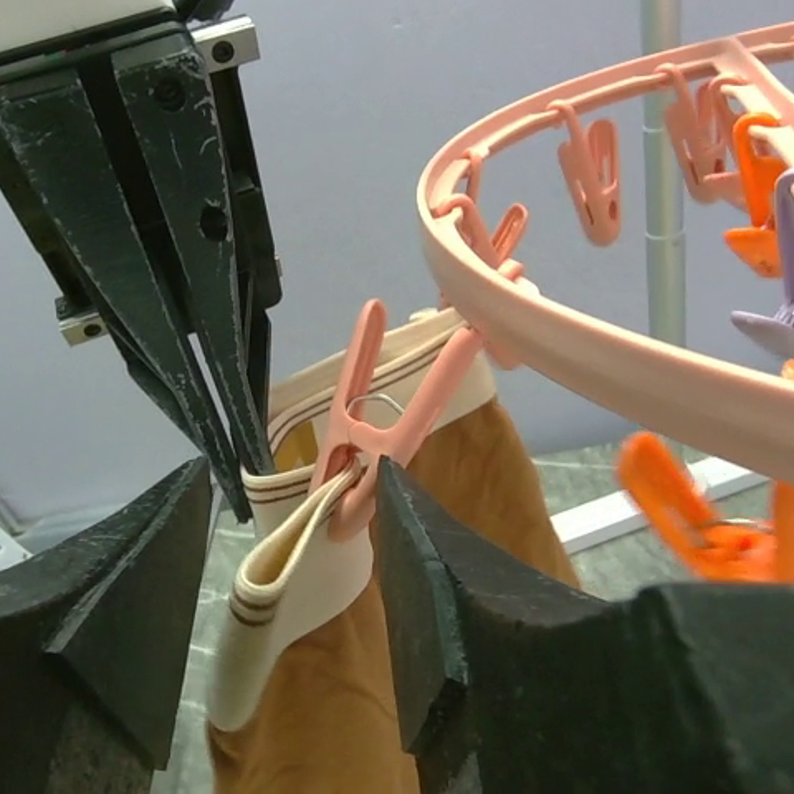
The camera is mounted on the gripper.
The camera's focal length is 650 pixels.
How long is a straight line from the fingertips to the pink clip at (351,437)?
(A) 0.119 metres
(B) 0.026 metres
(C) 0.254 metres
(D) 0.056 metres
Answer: B
